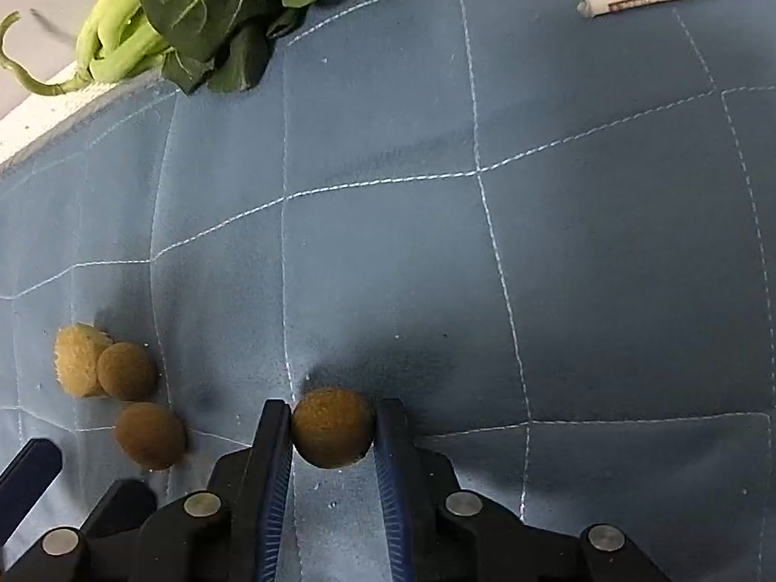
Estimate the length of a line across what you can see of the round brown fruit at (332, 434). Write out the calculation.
Real span ≈ 2.1 cm
Edge pixels: (332, 386), (332, 469)
Span in the image = 469 - 386 = 83 px
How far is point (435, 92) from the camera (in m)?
0.120
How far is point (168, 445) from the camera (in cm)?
14.6
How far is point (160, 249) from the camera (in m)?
0.169
